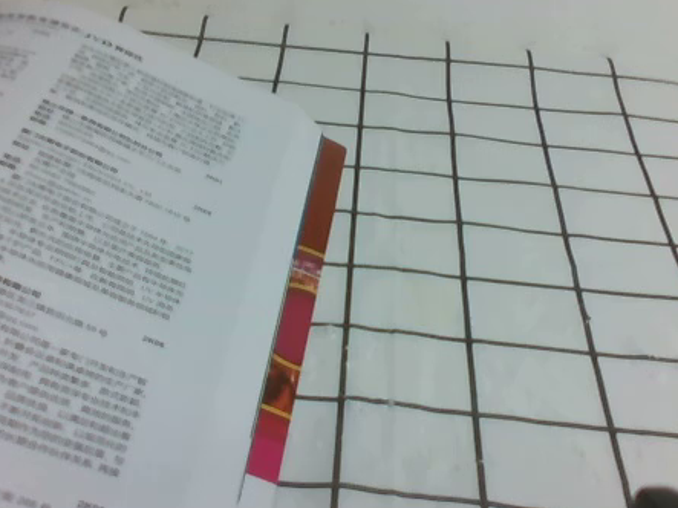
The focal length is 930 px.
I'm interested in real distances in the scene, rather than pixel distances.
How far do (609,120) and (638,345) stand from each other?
19.1 cm

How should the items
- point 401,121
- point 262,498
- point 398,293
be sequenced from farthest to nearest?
point 401,121 > point 398,293 > point 262,498

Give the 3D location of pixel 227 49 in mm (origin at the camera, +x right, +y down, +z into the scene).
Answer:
(-65, -119, 549)

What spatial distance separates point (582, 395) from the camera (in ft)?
1.143

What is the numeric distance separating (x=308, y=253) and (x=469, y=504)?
5.21 inches

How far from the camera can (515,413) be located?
337mm

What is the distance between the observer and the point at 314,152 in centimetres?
45.8

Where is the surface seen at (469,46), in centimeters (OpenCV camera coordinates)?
(8.0, -12.8, 58.5)

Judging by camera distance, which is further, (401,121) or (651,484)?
(401,121)

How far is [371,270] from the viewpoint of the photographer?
396 millimetres

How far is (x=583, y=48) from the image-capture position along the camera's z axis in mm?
589

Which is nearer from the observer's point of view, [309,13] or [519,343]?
[519,343]

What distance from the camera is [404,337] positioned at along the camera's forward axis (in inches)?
14.36

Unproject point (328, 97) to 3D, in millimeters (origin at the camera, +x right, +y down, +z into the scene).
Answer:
(-6, -86, 517)

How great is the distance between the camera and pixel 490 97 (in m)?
0.538

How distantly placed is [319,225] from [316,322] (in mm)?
55

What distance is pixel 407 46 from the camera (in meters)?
0.578

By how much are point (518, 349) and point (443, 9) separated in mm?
284

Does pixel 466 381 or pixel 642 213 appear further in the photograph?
pixel 642 213

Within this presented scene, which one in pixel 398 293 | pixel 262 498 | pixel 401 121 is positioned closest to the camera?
pixel 262 498

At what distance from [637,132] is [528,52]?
100mm

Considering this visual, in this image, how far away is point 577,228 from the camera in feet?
1.440

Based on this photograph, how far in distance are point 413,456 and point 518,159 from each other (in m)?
0.217
